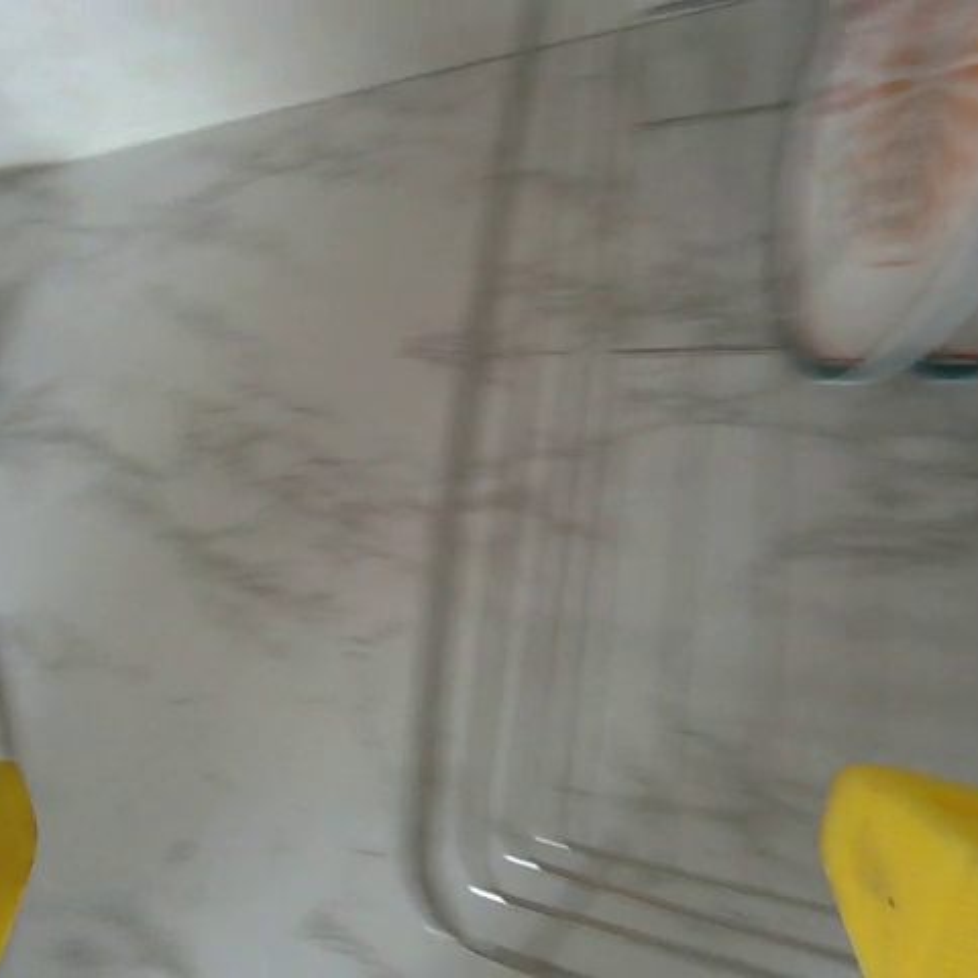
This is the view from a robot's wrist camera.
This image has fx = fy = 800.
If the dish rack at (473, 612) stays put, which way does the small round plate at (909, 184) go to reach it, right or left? Left.
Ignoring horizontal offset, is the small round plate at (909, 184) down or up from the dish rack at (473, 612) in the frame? Up.
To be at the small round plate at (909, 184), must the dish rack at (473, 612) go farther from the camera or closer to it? Closer.
